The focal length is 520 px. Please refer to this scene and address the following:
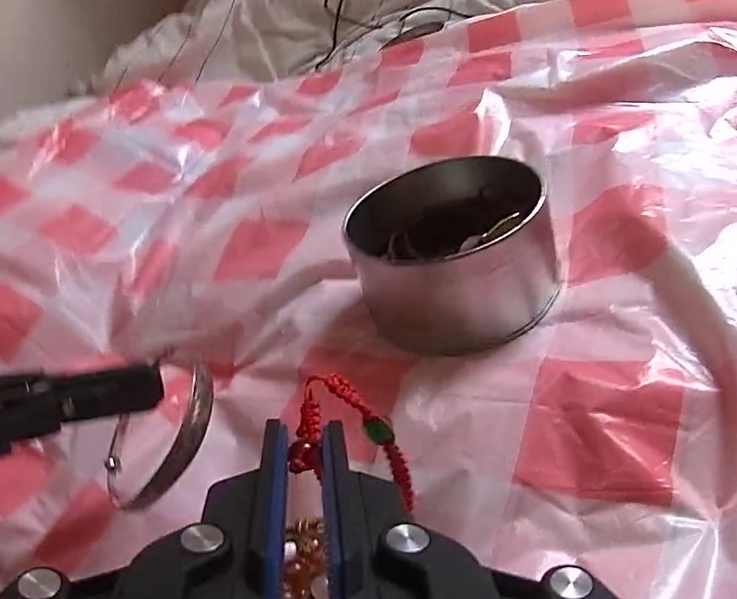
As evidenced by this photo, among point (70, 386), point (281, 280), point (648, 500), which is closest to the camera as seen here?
point (648, 500)

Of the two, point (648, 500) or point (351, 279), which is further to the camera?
point (351, 279)

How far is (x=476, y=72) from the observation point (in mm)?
403

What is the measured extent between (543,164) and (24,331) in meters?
0.391

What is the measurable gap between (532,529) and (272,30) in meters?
0.756

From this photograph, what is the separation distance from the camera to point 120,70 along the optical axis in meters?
0.618

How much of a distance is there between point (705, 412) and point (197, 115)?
617mm

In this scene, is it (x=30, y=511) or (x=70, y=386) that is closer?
(x=70, y=386)

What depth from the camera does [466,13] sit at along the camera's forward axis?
23.16 inches

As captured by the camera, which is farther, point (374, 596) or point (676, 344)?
point (676, 344)

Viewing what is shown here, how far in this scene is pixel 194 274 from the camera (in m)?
0.348

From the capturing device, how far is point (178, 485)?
225mm

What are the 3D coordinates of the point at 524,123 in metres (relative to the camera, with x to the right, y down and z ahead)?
(0.108, -0.118, 0.331)

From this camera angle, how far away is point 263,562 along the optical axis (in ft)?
0.238

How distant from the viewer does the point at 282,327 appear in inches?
11.14

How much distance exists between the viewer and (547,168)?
0.294 m

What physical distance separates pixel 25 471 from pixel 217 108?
1.628 ft

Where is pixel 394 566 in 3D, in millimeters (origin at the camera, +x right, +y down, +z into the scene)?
(5, 41, 74)

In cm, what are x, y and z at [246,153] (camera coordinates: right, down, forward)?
(-11.6, -14.2, 48.4)

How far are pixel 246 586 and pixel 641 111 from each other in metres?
0.342

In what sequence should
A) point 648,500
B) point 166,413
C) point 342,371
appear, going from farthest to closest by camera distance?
point 166,413, point 342,371, point 648,500

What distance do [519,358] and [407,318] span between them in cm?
5.3

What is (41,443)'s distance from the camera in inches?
11.46
